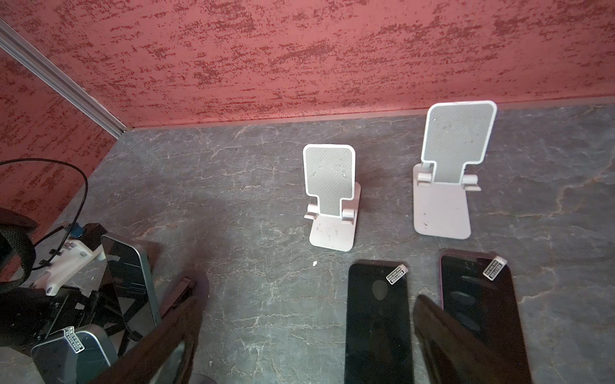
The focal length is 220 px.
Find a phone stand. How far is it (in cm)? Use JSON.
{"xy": [460, 123], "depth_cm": 24.6}
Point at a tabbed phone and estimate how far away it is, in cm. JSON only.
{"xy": [127, 255], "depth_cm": 24.3}
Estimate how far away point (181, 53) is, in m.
0.439
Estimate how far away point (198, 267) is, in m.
0.363
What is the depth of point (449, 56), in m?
0.347
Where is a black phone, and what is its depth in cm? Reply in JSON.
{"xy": [379, 346], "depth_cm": 24.6}
